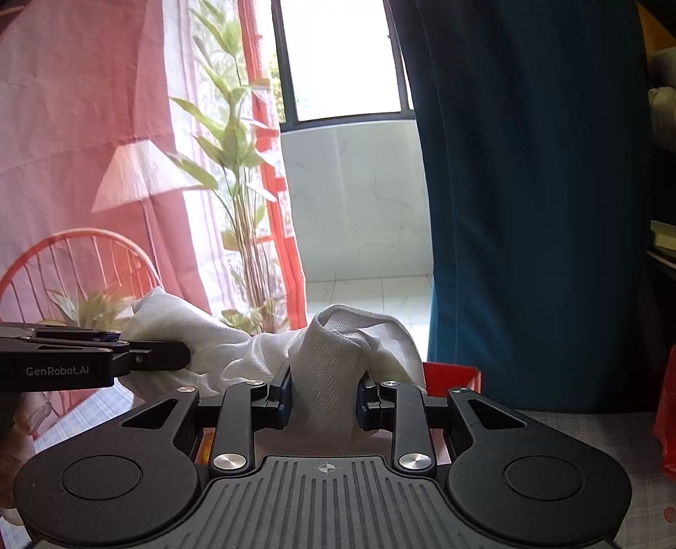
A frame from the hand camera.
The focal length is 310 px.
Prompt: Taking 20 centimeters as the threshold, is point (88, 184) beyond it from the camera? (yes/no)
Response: Yes.

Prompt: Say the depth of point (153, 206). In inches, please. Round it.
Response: 23 inches.

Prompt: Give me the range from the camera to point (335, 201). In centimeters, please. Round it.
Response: 190 centimeters.

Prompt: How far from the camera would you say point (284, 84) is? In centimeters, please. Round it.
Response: 170 centimeters.

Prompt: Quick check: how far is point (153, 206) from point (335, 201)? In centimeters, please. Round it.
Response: 145 centimeters.

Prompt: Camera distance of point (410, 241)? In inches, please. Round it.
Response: 76 inches.

